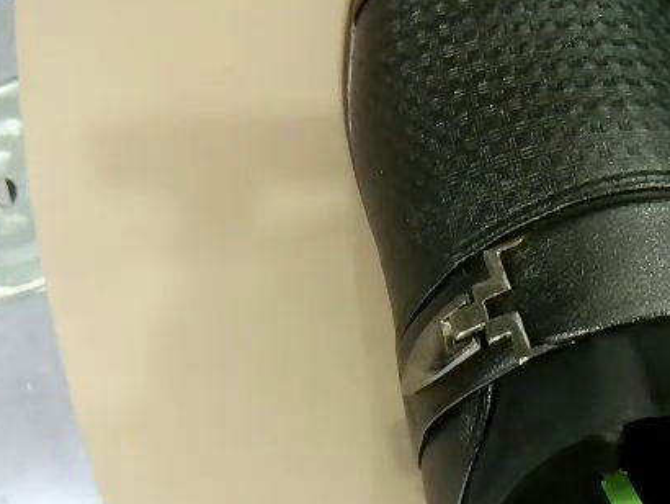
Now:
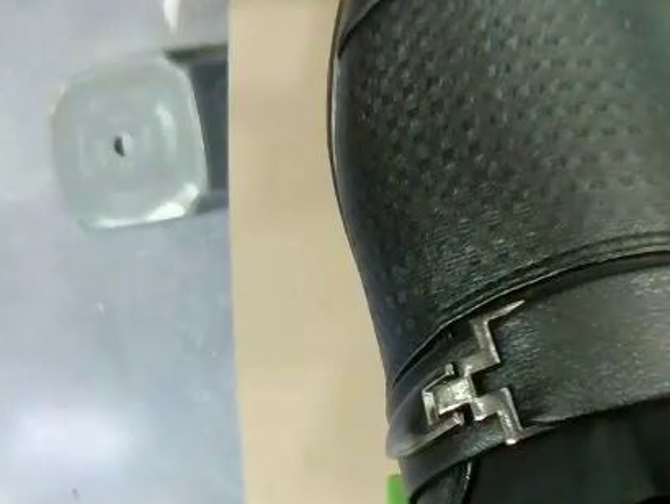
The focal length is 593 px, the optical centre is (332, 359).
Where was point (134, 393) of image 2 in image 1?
[81, 478]
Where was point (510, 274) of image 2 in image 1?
moved
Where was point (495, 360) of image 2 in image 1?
moved
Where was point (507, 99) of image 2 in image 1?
moved
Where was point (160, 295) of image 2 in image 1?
hidden
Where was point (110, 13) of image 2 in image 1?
[0, 47]
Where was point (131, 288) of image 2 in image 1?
[59, 361]
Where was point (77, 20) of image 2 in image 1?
out of view
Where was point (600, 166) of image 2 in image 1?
moved
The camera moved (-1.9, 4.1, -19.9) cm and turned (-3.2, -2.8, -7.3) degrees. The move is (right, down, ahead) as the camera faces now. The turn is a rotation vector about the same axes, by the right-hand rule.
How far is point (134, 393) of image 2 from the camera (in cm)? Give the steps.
Same point in image 1: (81, 478)
Lens distortion: too large to triangulate
Estimated depth ≈ 150.0 cm
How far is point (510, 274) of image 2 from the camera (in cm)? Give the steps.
Same point in image 1: it moved, so can't triangulate
Estimated depth ≈ 9.6 cm
